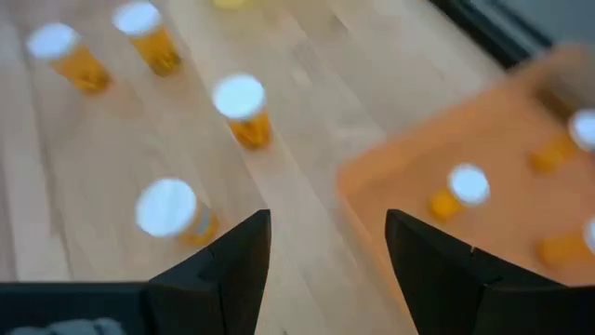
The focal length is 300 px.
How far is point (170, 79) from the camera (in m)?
0.360
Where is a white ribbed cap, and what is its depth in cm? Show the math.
Location: (52, 41)
Edges: (36, 57), (67, 26)
Apparent span = sqrt((67 - 36)^2 + (57 - 26)^2) = 44 px
Actual span ≈ 4.4 cm
Depth = focal length * actual span / apparent span = 300 * 4.4 / 44 = 30.0 cm
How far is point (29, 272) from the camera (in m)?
0.279
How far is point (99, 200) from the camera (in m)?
0.303
